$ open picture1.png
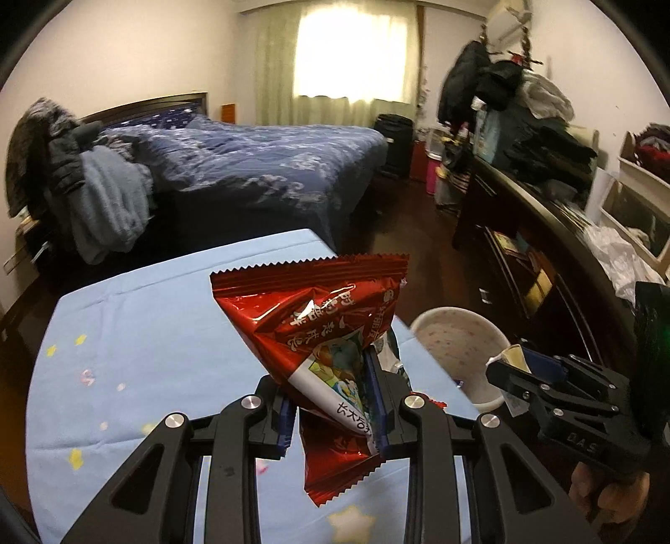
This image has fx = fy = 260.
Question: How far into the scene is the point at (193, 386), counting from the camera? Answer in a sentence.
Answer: The camera is 9.1 inches from the point at (193, 386).

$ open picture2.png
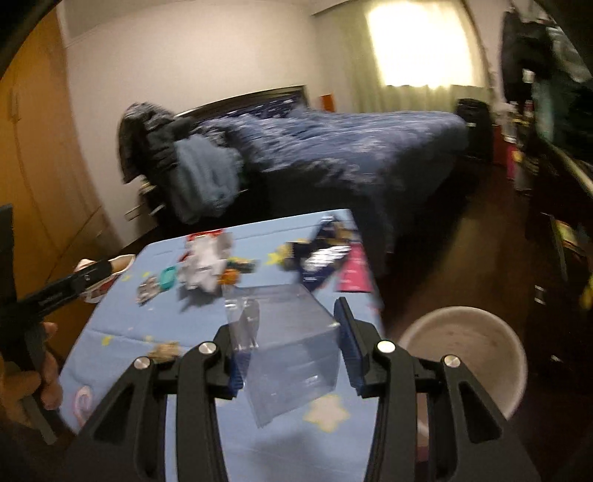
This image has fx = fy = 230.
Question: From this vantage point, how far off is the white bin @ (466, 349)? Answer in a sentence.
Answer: It's about 12.3 inches away.

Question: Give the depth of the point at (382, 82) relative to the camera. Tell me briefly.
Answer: 95.6 inches from the camera.

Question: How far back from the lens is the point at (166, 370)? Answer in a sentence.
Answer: It's 2.5 inches away.

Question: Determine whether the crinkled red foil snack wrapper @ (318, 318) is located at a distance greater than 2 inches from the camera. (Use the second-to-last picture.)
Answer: Yes.

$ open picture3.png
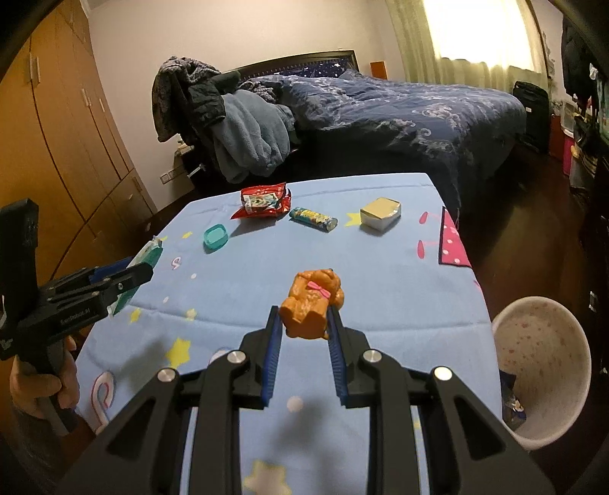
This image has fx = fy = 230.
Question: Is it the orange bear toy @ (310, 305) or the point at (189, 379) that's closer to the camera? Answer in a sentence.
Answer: The point at (189, 379) is closest.

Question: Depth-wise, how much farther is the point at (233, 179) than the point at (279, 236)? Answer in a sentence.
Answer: Depth difference is 19.2 inches.

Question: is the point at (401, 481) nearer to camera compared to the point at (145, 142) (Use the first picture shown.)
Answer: Yes.

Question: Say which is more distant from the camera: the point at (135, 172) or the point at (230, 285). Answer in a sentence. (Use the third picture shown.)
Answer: It's the point at (135, 172).

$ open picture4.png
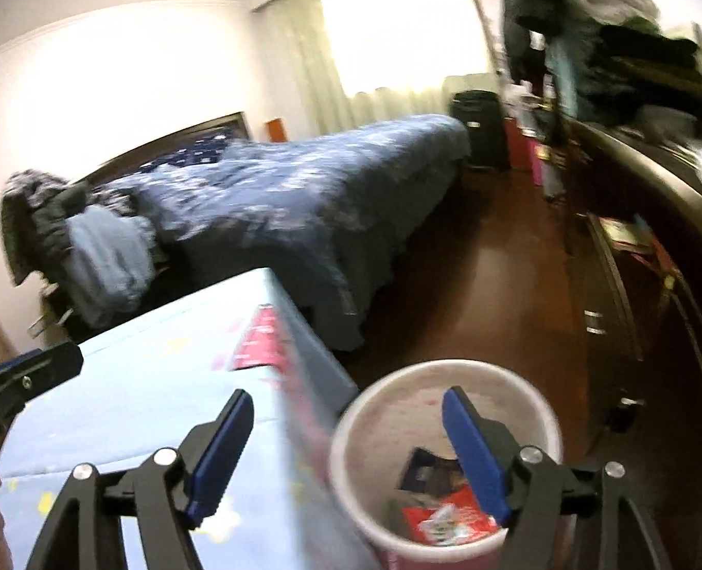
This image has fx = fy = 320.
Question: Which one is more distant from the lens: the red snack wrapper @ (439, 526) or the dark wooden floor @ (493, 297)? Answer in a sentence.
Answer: The farther one is the dark wooden floor.

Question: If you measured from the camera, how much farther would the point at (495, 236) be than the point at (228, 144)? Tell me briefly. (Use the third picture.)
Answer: Estimated 4.3 inches.

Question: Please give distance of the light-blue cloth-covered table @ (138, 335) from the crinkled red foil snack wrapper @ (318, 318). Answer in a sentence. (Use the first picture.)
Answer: My estimate is 12.6 inches.

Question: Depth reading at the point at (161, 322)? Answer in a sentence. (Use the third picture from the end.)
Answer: That's 11.9 inches.

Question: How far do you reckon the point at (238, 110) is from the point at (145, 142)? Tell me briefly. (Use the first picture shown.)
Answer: Estimated: 111.6 inches.

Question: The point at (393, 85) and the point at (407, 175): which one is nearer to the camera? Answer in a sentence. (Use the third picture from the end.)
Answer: The point at (407, 175) is closer.

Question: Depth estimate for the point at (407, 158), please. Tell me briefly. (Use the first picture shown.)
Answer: Depth: 99.4 inches.

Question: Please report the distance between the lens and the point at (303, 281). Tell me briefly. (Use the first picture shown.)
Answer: 3.4 inches, roughly.

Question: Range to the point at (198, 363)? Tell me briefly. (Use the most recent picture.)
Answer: Close to 12.5 inches.

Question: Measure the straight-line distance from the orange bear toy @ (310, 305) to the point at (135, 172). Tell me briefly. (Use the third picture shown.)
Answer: Straight line: 86.5 inches.

